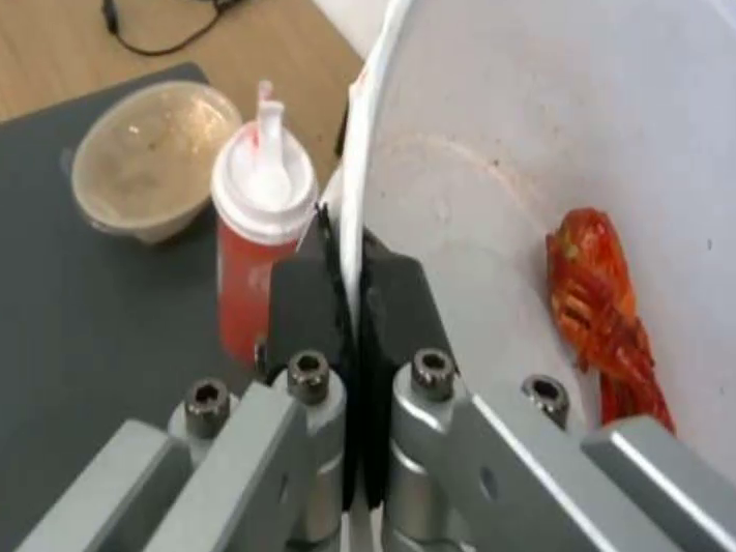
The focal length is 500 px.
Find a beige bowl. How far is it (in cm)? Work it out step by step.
Position in the image: (142, 170)
Edges: (117, 234), (182, 82)
Size in pixels = sqrt((182 - 117)**2 + (234 - 82)**2) = 165 px
True size ~ 19.2 cm
Distance from the camera = focal length * true size / size in pixels = 500 * 19.2 / 165 = 58.2 cm
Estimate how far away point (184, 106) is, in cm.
62.6
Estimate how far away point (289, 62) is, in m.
0.813
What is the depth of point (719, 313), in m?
0.201
